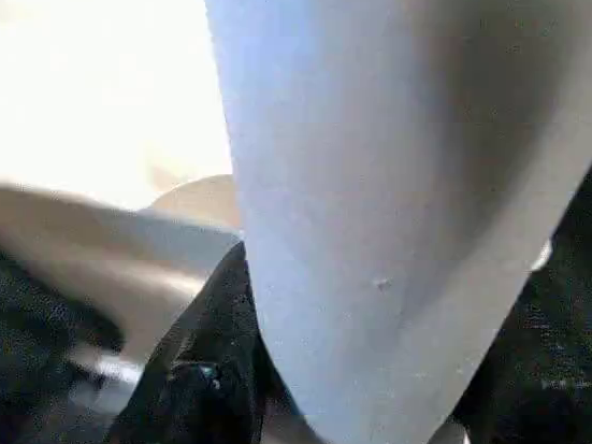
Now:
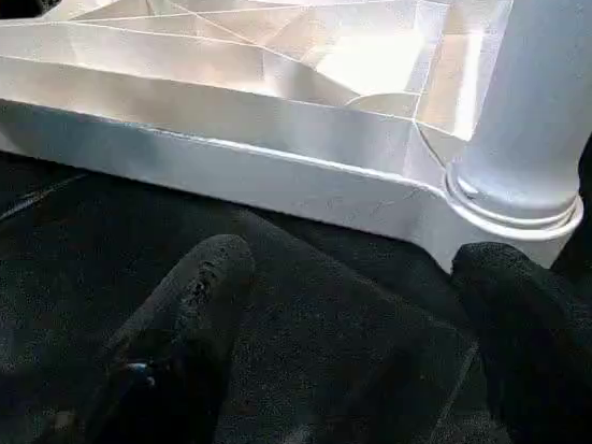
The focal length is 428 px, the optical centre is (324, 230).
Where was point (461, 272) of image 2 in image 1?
on the gripper
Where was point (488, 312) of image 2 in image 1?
on the gripper
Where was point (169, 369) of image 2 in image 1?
on the gripper
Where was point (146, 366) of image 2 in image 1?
on the gripper
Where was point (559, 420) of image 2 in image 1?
on the gripper
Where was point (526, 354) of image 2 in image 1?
on the gripper
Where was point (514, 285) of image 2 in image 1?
on the gripper
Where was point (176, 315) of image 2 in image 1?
on the gripper
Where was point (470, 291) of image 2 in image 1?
on the gripper
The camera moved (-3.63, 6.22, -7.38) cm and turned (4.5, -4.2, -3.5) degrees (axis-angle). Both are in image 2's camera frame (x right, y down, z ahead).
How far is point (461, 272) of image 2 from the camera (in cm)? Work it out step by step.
Same point in image 1: it moves with the camera, so can't triangulate
Depth by eye ≈ 10.0 cm
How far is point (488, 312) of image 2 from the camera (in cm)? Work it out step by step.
Same point in image 1: it moves with the camera, so can't triangulate
Depth by eye ≈ 8.7 cm
